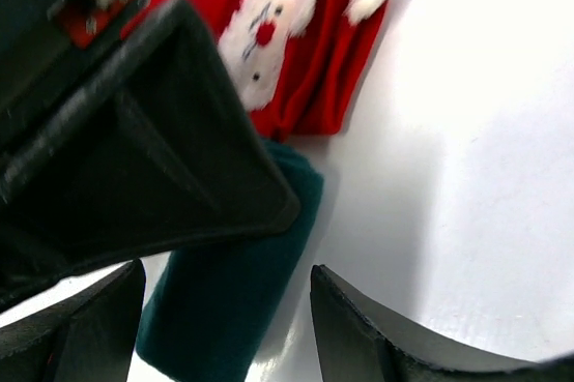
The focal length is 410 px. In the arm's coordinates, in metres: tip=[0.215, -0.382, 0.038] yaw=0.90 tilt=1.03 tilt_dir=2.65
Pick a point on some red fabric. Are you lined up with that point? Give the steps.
Red fabric: pixel (324, 61)
Where the gripper would land if lowered vertically: (225, 273)
Offset right in the picture ≈ 0.037 m
Offset up in the picture ≈ 0.079 m
Picture right, in the arm's axes = (cos(yaw), sin(yaw)) = (cos(0.90), sin(0.90)) = (0.622, 0.783)
Picture up, in the arm's axes = (-sin(yaw), cos(yaw)) = (-0.783, 0.622)
Move = offset right × picture right + offset up × picture up = 0.037 × (0.622, 0.783) + 0.079 × (-0.783, 0.622) = (-0.039, 0.078) m
Goal = tip + move = (0.215, -0.382) + (-0.039, 0.078) = (0.176, -0.304) m
Distance to move = √((-0.039)² + 0.078²) = 0.087 m
Lined up (within 0.02 m)? 0.087 ≥ 0.02, so no
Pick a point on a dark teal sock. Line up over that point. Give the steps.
Dark teal sock: pixel (207, 315)
Where the gripper would land if lowered vertically: (225, 273)
Offset right in the picture ≈ -0.002 m
Offset up in the picture ≈ -0.014 m
Picture right, in the arm's axes = (cos(yaw), sin(yaw)) = (cos(0.90), sin(0.90)) = (0.622, 0.783)
Picture up, in the arm's axes = (-sin(yaw), cos(yaw)) = (-0.783, 0.622)
Move = offset right × picture right + offset up × picture up = -0.002 × (0.622, 0.783) + (-0.014) × (-0.783, 0.622) = (0.010, -0.010) m
Goal = tip + move = (0.215, -0.382) + (0.010, -0.010) = (0.225, -0.392) m
Distance to move = √(0.010² + (-0.010)²) = 0.014 m
Lined up before moving (within 0.02 m)? 0.014 < 0.02, so yes
